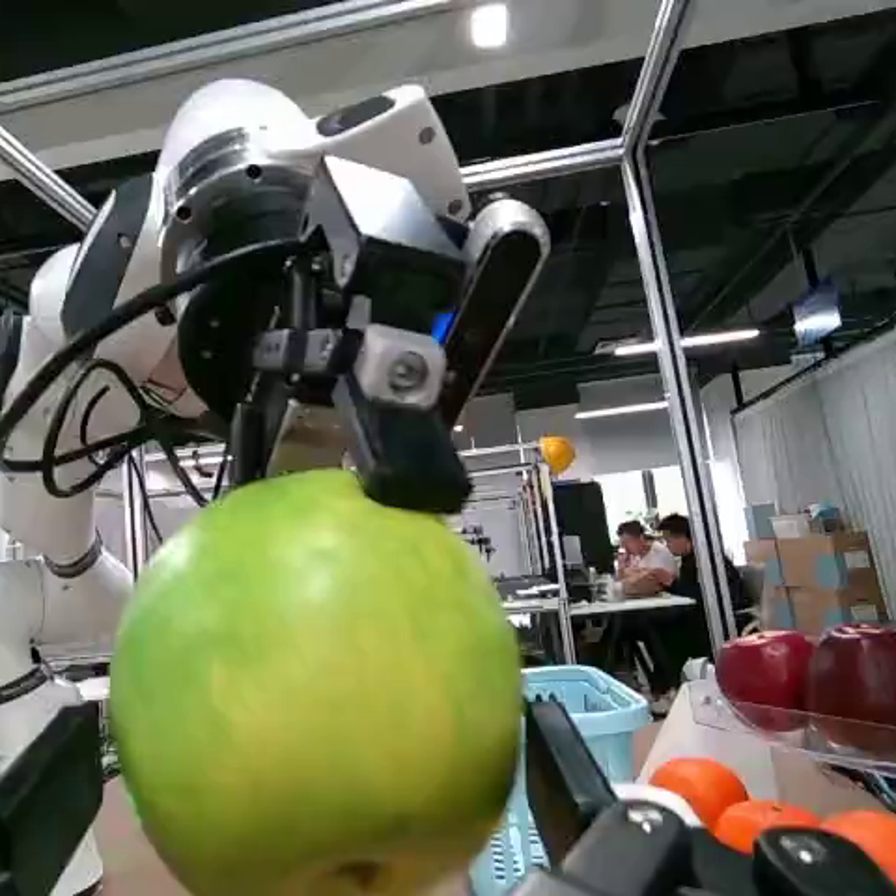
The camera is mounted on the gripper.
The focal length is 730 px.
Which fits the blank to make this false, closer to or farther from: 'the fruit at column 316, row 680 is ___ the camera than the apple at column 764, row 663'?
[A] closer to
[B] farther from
[B] farther from
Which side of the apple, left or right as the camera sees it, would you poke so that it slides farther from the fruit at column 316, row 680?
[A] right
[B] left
[B] left
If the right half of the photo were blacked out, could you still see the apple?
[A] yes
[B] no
[B] no
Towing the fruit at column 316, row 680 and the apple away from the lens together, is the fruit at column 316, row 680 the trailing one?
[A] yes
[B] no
[A] yes
